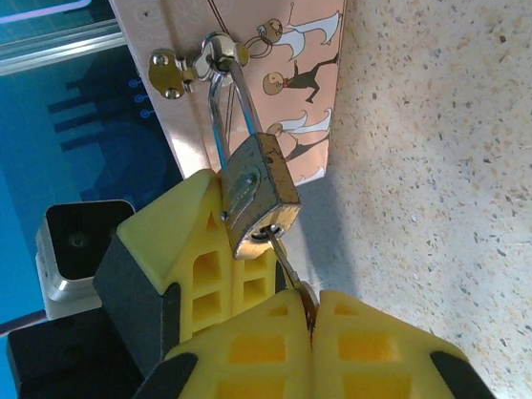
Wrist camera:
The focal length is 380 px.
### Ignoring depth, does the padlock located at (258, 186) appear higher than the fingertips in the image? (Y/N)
Y

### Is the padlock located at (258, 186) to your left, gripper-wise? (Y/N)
Y

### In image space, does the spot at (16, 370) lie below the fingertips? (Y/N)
Y

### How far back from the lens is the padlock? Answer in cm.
~10.5 cm

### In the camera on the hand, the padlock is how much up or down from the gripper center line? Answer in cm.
Up by 2.3 cm

